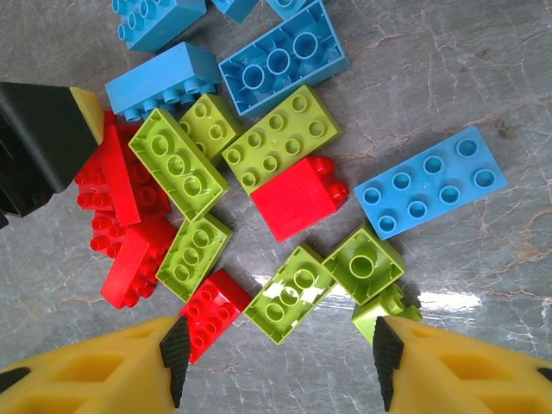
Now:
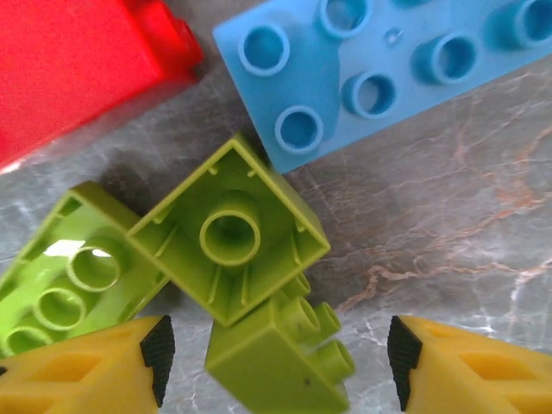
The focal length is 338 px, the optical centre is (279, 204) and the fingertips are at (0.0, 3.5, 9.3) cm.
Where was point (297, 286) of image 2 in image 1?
[393, 291]
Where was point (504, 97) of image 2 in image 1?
[505, 198]
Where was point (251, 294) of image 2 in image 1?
[371, 292]
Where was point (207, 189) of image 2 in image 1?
[352, 246]
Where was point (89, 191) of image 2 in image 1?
[304, 246]
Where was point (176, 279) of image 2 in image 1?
[340, 283]
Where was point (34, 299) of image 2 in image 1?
[278, 291]
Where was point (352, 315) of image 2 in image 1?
[432, 316]
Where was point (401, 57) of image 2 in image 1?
[428, 194]
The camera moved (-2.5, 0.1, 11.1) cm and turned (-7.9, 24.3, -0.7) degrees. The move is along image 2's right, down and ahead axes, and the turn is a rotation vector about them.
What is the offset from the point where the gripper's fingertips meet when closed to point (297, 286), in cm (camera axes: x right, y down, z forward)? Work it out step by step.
In image 1: (393, 291)
Lens distortion: small
Corrected for the turn = (393, 291) rotated by (7.9, -24.3, 0.7) degrees = (244, 240)
Shift in x = 244 - 297 = -53 px
Pixels from centre = 244 - 279 = -35 px
Depth = (focal length * move right - pixels from centre * move ahead) / shift = (338 * (-2.5) - (-35) * 11.1) / (-53) = (-845 - (-388.5)) / (-53) = -456.5 / (-53) = 8.6 cm
Right of the camera = (x - centre x) * depth / focal length = (297 - 279) * 8.6 / 338 = 0.5 cm
Down from the camera = (y - centre y) * depth / focal length = (286 - 204) * 8.6 / 338 = 2.1 cm
Offset = (right, down, depth) - fingertips = (0.5, 2.1, 8.6) - (0.0, 3.5, 9.3) = (0.5, -1.4, -0.7) cm
Between the fingers? maybe
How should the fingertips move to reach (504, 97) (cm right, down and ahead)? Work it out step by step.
In image 1: (505, 198)
Lens distortion: small
Corrected for the turn = (505, 198) rotated by (7.9, -24.3, 0.7) degrees = (337, 157)
Shift in x = 337 - 504 = -167 px
Pixels from centre = 337 - 279 = 58 px
Depth = (focal length * move right - pixels from centre * move ahead) / shift = (338 * (-2.5) - 58 * 11.1) / (-167) = (-845 - 643.8) / (-167) = -1488.8 / (-167) = 8.9 cm
Right of the camera = (x - centre x) * depth / focal length = (504 - 279) * 8.9 / 338 = 5.9 cm
Down from the camera = (y - centre y) * depth / focal length = (97 - 204) * 8.9 / 338 = -2.8 cm
Offset = (right, down, depth) - fingertips = (5.9, -2.8, 8.9) - (0.0, 3.5, 9.3) = (5.9, -6.3, -0.4) cm
Between the fingers? no
